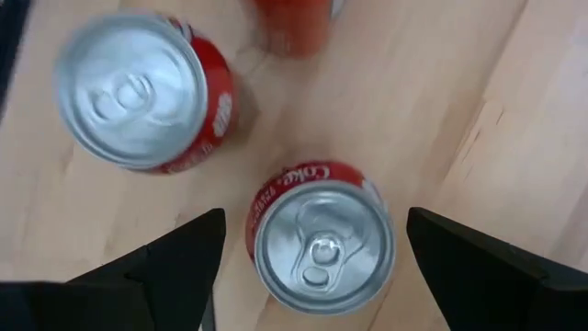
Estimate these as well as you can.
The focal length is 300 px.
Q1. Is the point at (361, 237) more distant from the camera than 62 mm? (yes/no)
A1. yes

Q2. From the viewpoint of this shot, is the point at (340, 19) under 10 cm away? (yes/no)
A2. no

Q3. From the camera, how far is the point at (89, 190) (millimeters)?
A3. Depth: 233 mm.

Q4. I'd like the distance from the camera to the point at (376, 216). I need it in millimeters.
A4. Estimated at 113 mm.

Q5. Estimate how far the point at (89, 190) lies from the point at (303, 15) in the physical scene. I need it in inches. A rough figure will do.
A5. It's about 8 in.

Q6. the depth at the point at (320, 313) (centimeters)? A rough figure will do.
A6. 12 cm.

